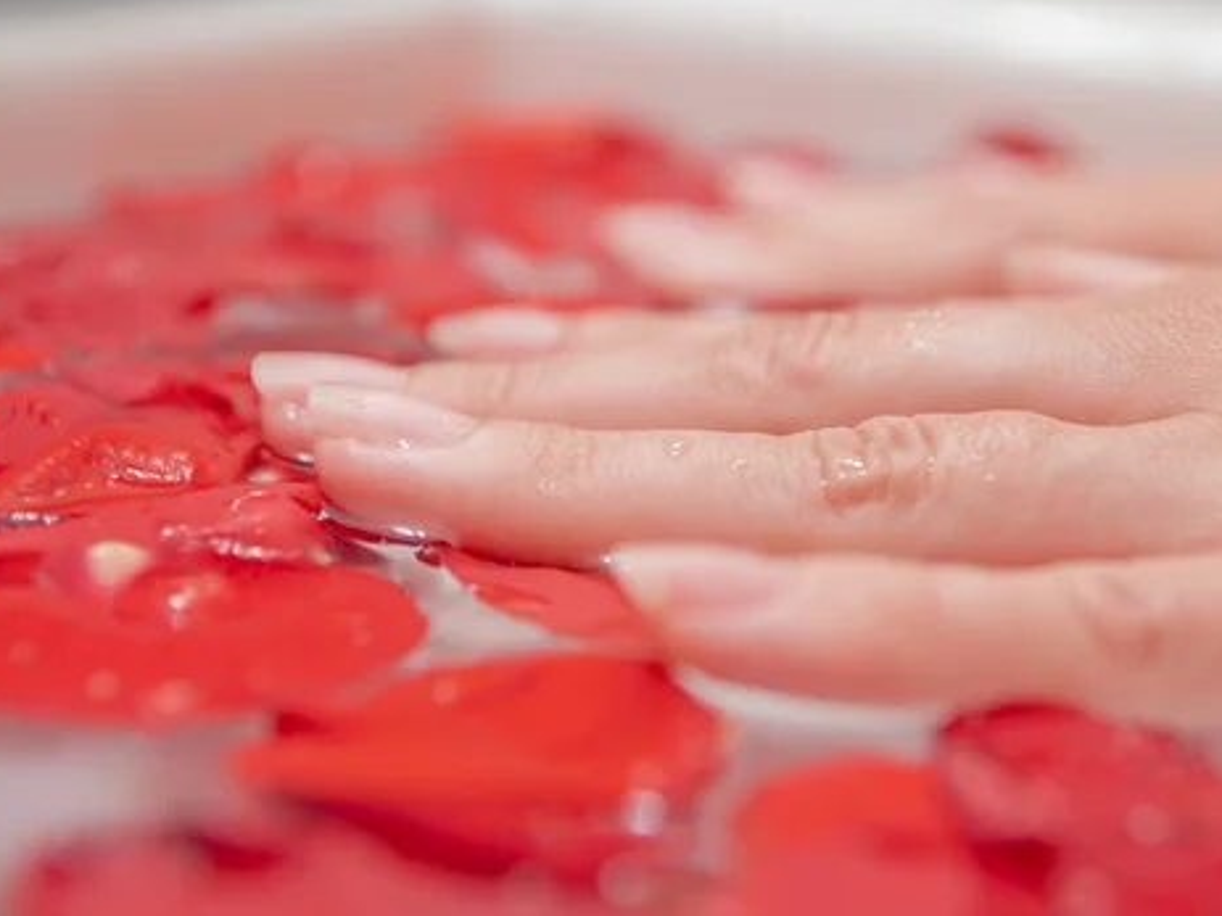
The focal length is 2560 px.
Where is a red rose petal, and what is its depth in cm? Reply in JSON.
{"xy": [502, 761], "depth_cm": 19.3}
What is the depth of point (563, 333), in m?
0.265
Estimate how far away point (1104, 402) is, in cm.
23.8
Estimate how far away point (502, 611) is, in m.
0.218
